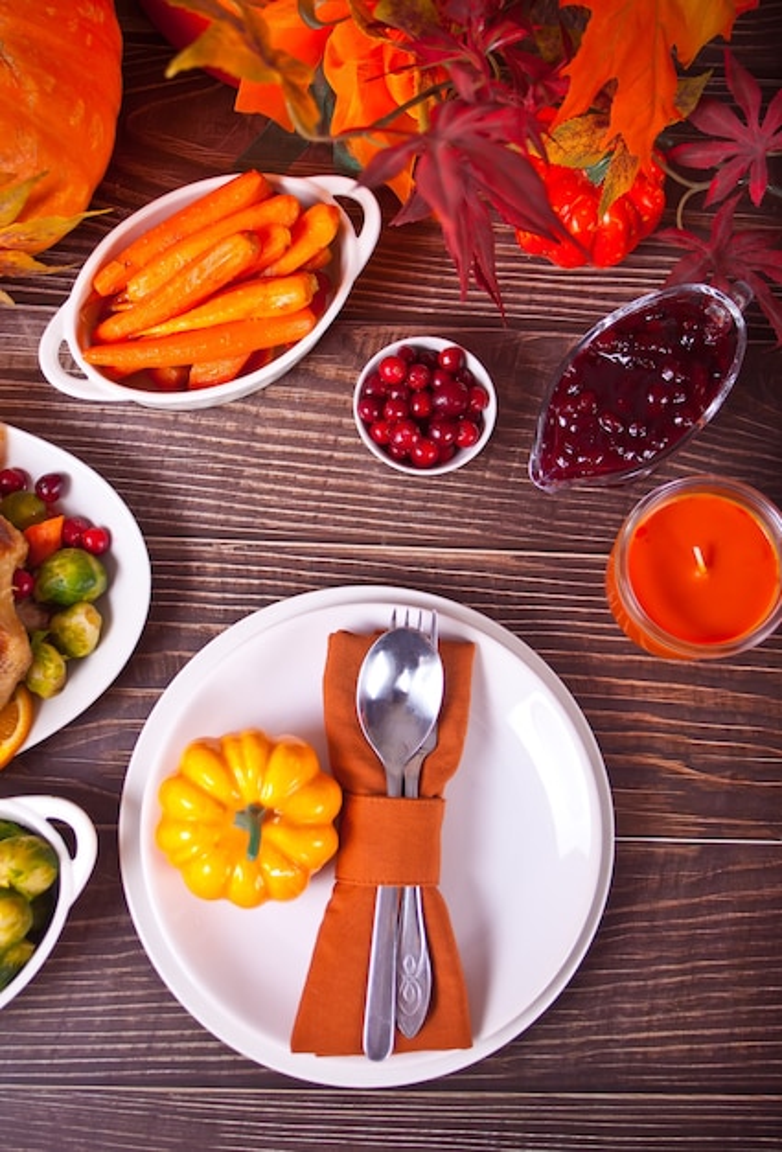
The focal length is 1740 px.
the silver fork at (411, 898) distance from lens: 83.9 cm
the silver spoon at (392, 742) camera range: 84.5 cm
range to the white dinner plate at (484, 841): 86.4 cm
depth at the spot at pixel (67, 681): 85.3 cm
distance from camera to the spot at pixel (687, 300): 83.6 cm
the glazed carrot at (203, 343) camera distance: 85.4 cm
